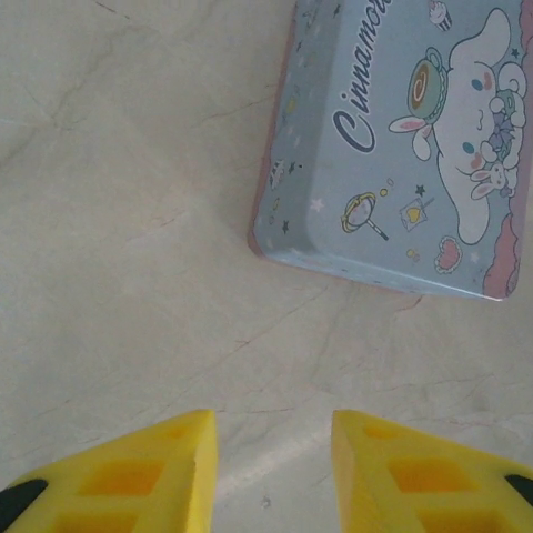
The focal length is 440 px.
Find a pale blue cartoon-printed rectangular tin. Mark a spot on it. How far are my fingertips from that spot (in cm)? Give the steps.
Where the fingertips would meet: at (275, 432), depth ≈ 9.3 cm
Pale blue cartoon-printed rectangular tin: at (394, 180), depth ≈ 20.0 cm
Forward = object depth - fingertip depth = 20.0 - 9.3 = 10.7 cm
Right of the fingertips ≈ 5.6 cm
Down from the fingertips ≈ -7.5 cm
Straight-line distance = √(forward² + right² + down²) = √(10.7² + 5.6² + (-7.5)²) = 14.2 cm
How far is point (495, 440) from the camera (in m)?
0.32
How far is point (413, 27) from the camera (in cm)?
20.8
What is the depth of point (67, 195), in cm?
21.4
